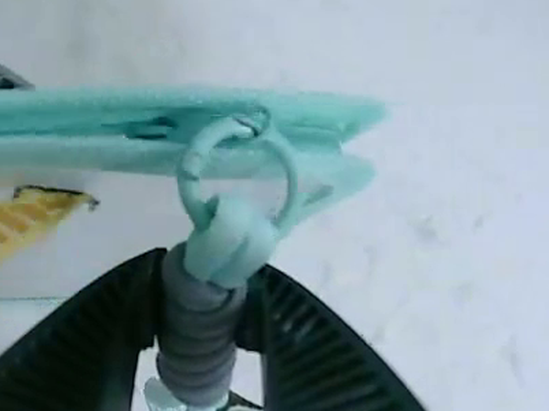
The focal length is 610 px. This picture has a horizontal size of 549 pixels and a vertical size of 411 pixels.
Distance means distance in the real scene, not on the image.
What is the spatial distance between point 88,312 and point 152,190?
0.671 ft

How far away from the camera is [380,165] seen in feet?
1.132

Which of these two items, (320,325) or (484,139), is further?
(484,139)

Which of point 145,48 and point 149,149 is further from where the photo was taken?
point 145,48

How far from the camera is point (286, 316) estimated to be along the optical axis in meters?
0.113

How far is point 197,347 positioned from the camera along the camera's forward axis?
12.6 cm

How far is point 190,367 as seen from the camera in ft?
0.427

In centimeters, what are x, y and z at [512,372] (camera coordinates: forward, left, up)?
(35.5, -12.9, -9.0)

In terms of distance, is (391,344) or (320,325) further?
(391,344)

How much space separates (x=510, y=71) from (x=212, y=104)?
0.302 m

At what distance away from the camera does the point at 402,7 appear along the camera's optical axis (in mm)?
357

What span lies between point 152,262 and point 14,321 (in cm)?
19.1

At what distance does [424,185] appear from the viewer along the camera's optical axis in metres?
0.351

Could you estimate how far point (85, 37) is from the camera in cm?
30.5

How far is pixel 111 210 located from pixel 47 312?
5.7cm

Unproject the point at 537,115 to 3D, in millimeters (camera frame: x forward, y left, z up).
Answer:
(375, -153, 53)

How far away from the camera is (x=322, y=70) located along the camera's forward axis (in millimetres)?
340
